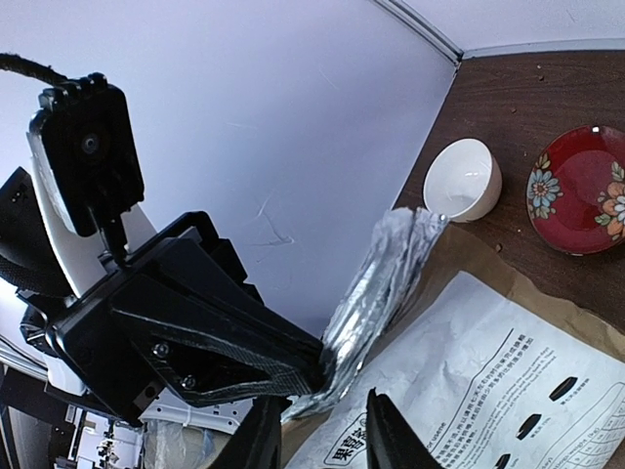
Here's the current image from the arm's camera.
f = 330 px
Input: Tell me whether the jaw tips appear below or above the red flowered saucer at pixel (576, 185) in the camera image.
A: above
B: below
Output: B: below
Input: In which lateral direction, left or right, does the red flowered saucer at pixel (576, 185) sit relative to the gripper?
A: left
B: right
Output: B: right
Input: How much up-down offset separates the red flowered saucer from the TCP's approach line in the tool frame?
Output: up: 1.8 cm
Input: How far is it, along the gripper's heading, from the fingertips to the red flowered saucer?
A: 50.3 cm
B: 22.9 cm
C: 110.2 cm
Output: B: 22.9 cm
